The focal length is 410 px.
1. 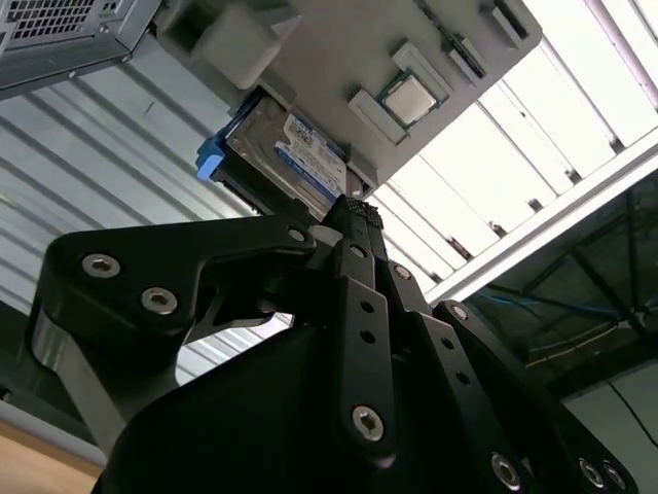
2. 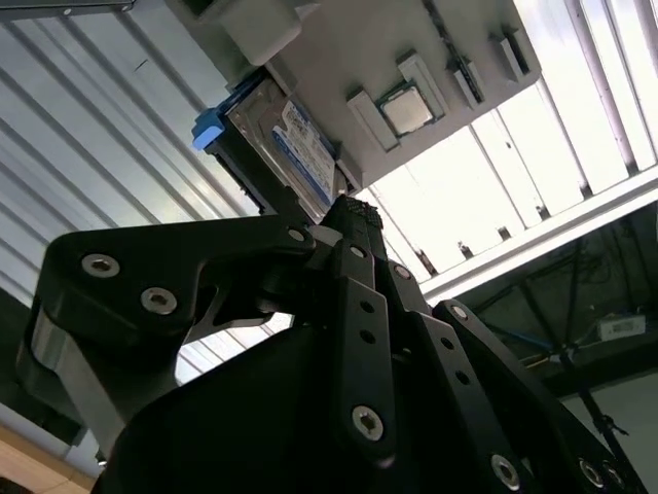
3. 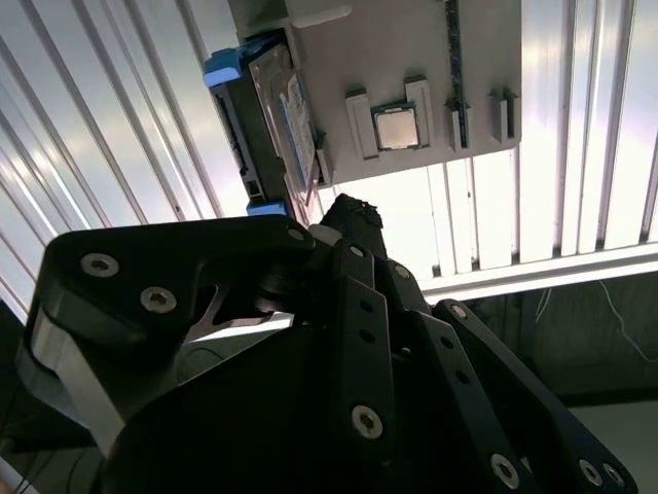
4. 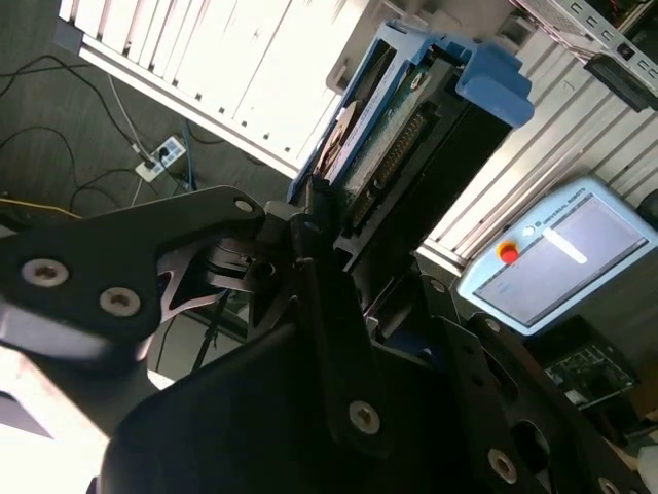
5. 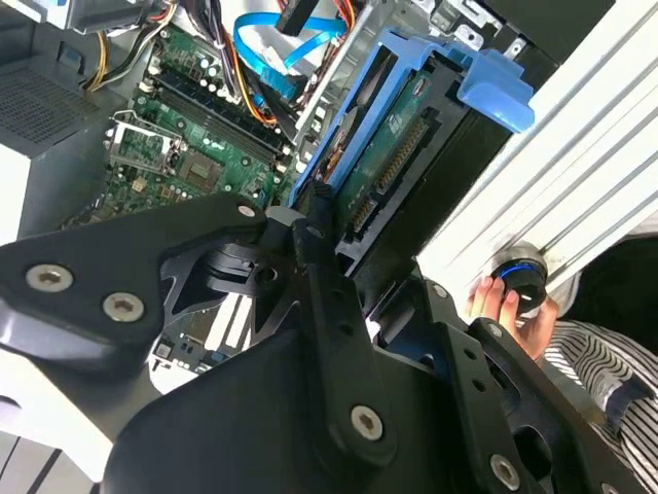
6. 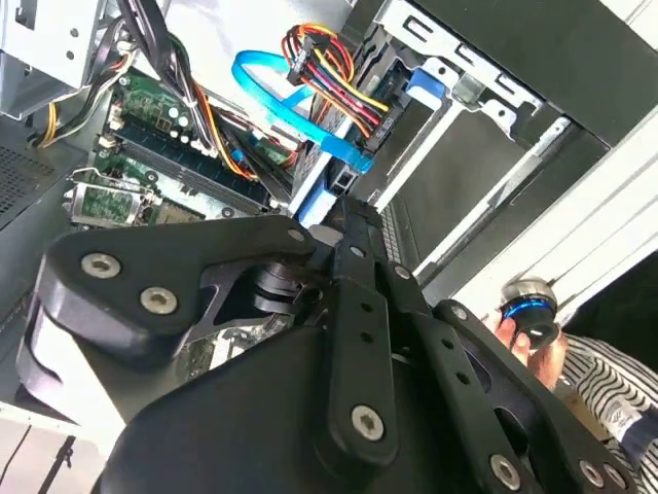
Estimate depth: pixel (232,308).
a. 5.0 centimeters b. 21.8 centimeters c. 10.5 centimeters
c. 10.5 centimeters

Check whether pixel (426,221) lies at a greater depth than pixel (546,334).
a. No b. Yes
a. No

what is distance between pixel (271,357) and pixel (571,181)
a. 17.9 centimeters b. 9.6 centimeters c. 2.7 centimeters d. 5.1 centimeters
a. 17.9 centimeters

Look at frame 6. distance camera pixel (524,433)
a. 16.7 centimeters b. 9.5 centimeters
b. 9.5 centimeters

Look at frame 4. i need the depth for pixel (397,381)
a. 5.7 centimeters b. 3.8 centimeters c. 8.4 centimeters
c. 8.4 centimeters

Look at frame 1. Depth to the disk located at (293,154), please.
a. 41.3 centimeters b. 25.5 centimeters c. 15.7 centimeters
b. 25.5 centimeters

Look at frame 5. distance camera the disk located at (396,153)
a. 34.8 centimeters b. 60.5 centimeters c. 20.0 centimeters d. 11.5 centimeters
d. 11.5 centimeters

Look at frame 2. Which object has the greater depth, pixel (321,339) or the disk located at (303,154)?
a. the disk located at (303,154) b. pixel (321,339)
a. the disk located at (303,154)

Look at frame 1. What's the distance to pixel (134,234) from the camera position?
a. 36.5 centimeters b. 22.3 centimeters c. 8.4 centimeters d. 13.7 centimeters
c. 8.4 centimeters

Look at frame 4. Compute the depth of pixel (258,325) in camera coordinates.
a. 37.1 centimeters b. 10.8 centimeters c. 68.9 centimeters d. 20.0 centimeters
b. 10.8 centimeters

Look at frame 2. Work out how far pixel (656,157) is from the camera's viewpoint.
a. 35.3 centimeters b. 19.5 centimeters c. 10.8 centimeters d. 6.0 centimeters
a. 35.3 centimeters

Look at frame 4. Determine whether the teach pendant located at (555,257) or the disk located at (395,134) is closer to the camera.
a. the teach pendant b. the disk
b. the disk

